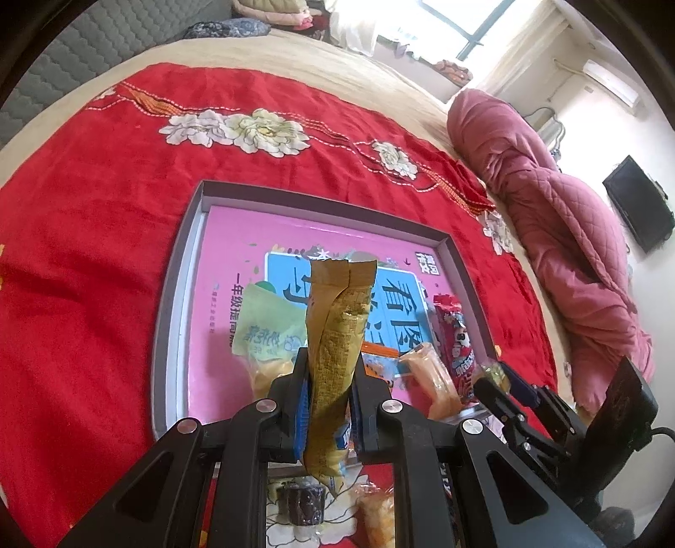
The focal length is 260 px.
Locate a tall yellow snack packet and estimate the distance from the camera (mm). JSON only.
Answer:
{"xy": [335, 337], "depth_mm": 87}

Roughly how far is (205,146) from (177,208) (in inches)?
4.41

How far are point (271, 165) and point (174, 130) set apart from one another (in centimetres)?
15.0

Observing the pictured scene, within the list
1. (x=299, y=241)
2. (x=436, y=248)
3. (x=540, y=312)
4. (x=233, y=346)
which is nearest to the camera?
(x=233, y=346)

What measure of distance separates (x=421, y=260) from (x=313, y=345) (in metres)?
0.25

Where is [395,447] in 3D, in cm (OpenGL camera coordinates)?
(1.9, -4.8, -6.7)

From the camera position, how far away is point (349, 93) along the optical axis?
0.55 metres

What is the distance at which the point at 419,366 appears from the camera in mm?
206

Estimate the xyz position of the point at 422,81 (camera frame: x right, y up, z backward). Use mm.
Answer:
(941, 2174, -1953)

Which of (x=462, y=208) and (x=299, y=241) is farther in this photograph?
(x=462, y=208)

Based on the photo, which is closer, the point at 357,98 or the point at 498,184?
the point at 357,98

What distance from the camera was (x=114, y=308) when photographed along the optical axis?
139mm

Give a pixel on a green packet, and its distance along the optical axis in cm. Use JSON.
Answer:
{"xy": [270, 325], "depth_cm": 16.5}

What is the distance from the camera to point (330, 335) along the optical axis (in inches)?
3.45

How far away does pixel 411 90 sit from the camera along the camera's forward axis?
96.9 cm

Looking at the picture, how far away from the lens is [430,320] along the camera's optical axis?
0.867ft

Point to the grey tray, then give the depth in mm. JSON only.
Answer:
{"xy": [177, 295], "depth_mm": 162}

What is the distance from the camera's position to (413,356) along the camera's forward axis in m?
0.21

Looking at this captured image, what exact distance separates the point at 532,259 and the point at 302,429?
0.72 metres

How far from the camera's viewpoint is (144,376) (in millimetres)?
133

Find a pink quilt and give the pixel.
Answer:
(561, 219)
